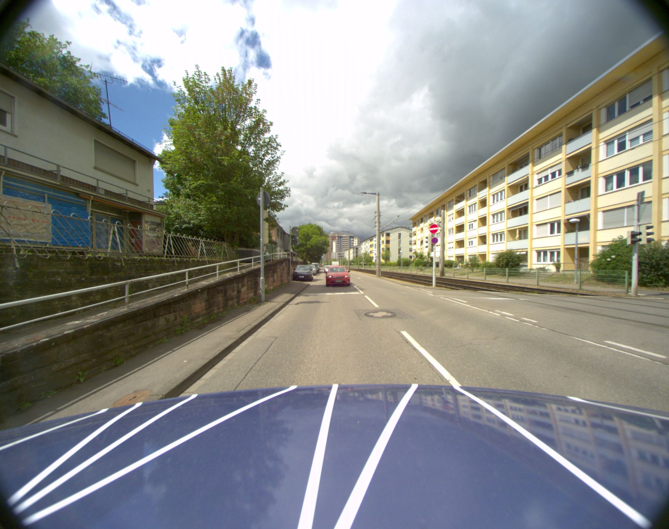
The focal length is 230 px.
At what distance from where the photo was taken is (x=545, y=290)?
13.8m

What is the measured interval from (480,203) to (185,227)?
37.0m

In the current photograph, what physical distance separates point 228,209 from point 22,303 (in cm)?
888

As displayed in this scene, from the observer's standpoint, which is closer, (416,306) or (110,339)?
(110,339)

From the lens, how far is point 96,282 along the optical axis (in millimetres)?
5542

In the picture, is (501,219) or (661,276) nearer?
(661,276)

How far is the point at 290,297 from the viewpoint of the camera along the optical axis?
11307mm

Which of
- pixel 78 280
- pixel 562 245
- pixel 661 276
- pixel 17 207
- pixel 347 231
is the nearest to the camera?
pixel 78 280

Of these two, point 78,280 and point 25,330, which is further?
point 78,280

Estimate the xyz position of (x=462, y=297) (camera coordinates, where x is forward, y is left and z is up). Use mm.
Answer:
(10719, -5790, -1380)

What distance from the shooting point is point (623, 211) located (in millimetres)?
16610

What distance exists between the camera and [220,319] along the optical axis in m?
6.60

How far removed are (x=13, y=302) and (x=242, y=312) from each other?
14.5 ft

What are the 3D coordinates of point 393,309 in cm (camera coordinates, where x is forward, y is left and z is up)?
(844, -208, -151)

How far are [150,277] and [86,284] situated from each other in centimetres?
184

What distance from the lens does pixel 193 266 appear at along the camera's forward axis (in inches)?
369

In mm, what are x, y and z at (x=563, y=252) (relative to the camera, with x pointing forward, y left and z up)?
(20898, -20204, 1329)

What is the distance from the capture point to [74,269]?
5142 mm

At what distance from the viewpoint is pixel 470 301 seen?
9677mm

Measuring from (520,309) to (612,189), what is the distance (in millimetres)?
18469

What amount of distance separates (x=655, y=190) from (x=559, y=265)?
8.09 metres

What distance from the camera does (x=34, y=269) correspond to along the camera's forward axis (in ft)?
14.6

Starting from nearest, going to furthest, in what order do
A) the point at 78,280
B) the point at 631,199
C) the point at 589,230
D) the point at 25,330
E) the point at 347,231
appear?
1. the point at 25,330
2. the point at 78,280
3. the point at 631,199
4. the point at 589,230
5. the point at 347,231
